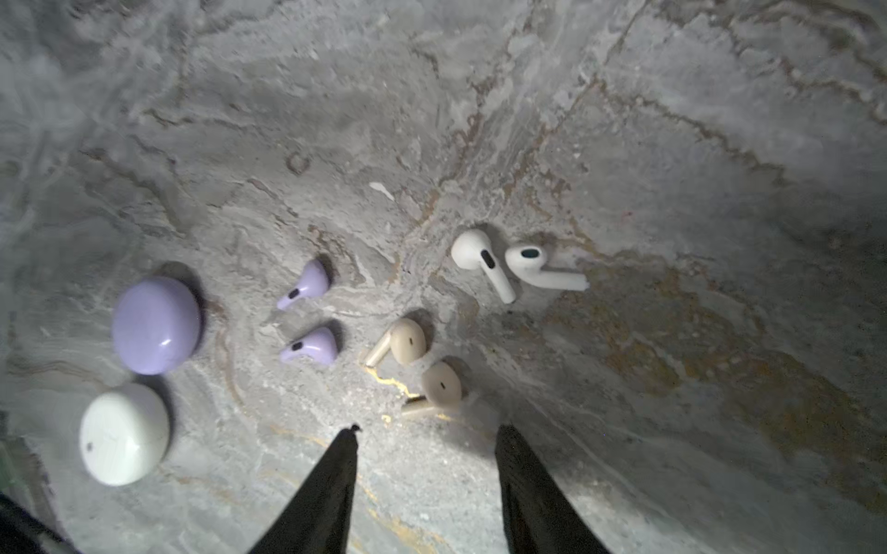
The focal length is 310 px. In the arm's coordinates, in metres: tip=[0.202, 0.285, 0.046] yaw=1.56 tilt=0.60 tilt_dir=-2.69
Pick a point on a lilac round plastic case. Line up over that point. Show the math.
Lilac round plastic case: pixel (155, 328)
Spot straight below the gripper: (450, 402)
Gap right in the image ≈ -0.152 m
Gap up in the image ≈ 0.025 m
Image right, in the arm's axes = (cos(yaw), sin(yaw)) = (cos(1.56), sin(1.56)) = (0.011, 1.000)
Image up, in the arm's axes = (-sin(yaw), cos(yaw)) = (-1.000, 0.011)
Move = gap right · image right + gap up · image up = -0.152 · (0.011, 1.000) + 0.025 · (-1.000, 0.011) = (-0.027, -0.152) m
New position = tip + move = (0.202, 0.285) + (-0.027, -0.152) = (0.175, 0.133) m
Length of the move = √((-0.027)² + (-0.152)²) = 0.154 m
Already lined up (within 0.02 m)? 0.154 ≥ 0.02, so no
